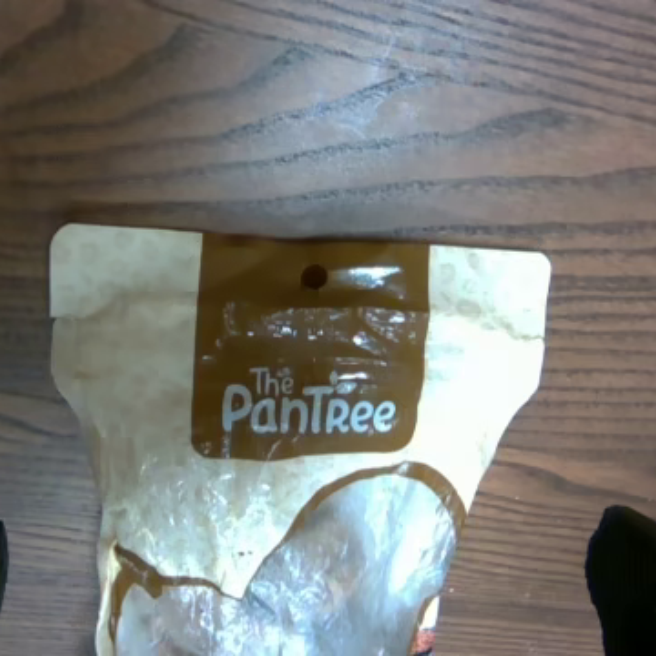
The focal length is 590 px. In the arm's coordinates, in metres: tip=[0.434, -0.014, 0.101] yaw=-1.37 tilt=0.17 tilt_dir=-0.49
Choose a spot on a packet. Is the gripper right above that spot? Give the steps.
Packet: at (297, 376)
Going straight down, the gripper lands at: (244, 356)
Offset right in the picture ≈ 0.015 m
Offset up in the picture ≈ -0.006 m
Picture right, in the arm's axes = (cos(yaw), sin(yaw)) = (cos(-1.37), sin(-1.37)) = (0.199, -0.980)
Picture up, in the arm's axes = (-sin(yaw), cos(yaw)) = (0.980, 0.199)
Move = offset right * picture right + offset up * picture up = 0.015 * (0.199, -0.980) + (-0.006) * (0.980, 0.199) = (-0.003, -0.016) m
Target = tip + move = (0.434, -0.014) + (-0.003, -0.016) = (0.431, -0.030) m
Length of the move = sqrt((-0.003)^2 + (-0.016)^2) = 0.016 m
Lined up (within 0.02 m)? 0.016 < 0.02, so yes
